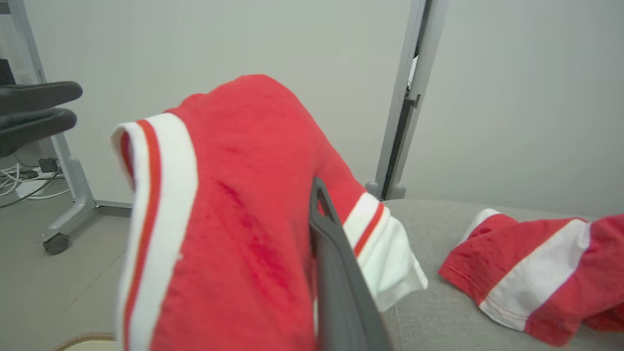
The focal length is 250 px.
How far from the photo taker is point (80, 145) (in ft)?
2.416

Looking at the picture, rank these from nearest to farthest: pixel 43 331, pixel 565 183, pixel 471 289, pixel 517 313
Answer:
1. pixel 517 313
2. pixel 471 289
3. pixel 43 331
4. pixel 565 183

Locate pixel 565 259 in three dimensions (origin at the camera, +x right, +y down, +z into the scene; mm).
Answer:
(243, 81, 229)

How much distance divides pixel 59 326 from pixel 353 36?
0.963 m

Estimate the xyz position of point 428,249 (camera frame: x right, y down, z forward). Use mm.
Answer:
(161, 102, 344)

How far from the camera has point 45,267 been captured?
658 mm

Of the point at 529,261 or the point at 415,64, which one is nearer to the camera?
the point at 529,261

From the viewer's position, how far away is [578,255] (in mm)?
227

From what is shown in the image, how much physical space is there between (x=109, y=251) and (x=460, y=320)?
0.924 m

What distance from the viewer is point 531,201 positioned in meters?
0.746

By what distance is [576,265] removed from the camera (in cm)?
22.5

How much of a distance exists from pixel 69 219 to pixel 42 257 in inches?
4.93

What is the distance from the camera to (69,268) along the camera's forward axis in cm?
66.8

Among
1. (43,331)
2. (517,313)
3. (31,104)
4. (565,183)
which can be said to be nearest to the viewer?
(31,104)

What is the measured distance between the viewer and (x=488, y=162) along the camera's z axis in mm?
696

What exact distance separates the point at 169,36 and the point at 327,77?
15.82 inches

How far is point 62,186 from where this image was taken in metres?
1.014

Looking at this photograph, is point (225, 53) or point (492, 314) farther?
point (225, 53)

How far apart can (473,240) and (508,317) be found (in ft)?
0.263

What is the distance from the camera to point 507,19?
20.91 inches

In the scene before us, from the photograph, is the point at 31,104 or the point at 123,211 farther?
the point at 123,211

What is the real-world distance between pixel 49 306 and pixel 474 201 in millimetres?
1193

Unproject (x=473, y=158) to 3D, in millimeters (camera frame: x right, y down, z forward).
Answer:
(452, -48, 694)
